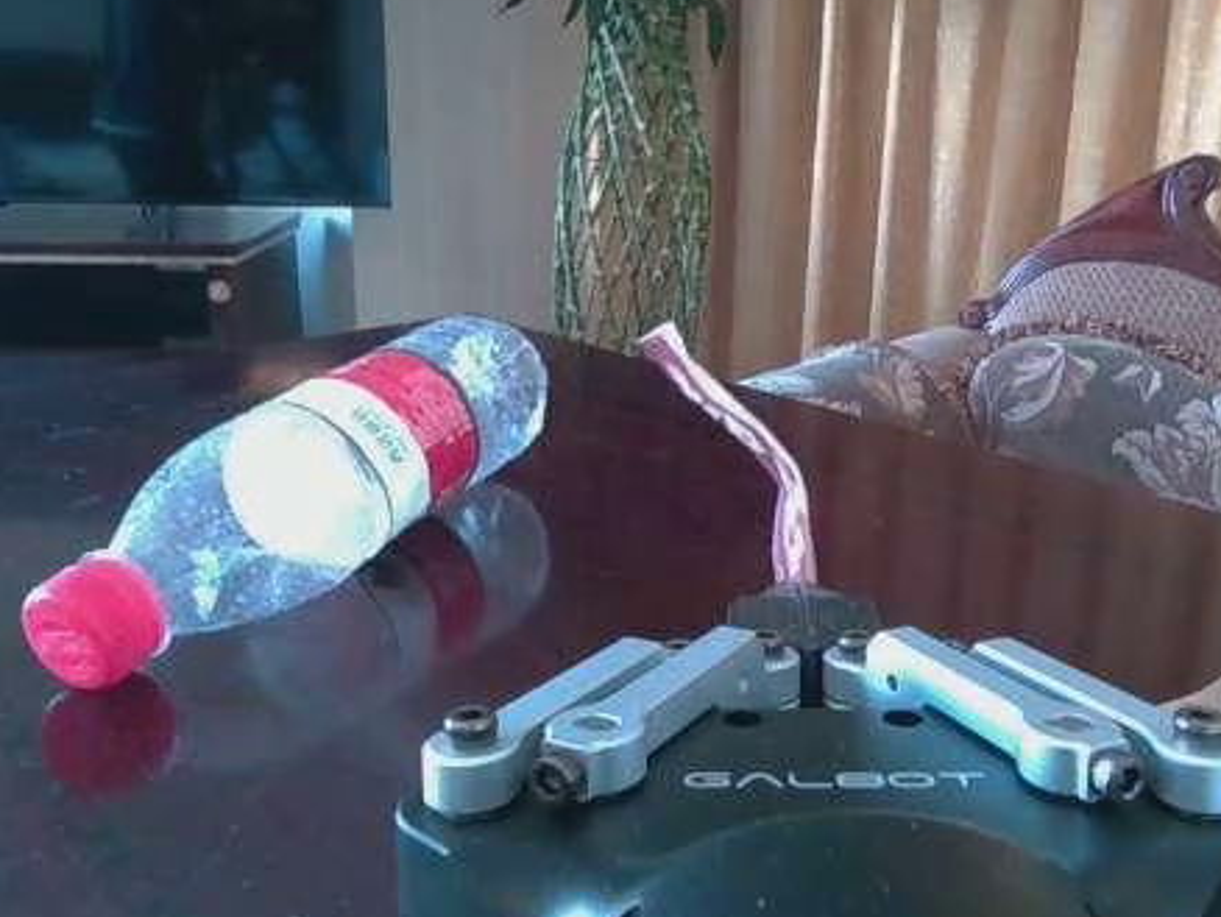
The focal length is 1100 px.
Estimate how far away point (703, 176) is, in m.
2.107
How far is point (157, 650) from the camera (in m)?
0.295
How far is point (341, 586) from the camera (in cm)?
35.2
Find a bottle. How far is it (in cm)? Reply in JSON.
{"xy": [291, 491], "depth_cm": 32.9}
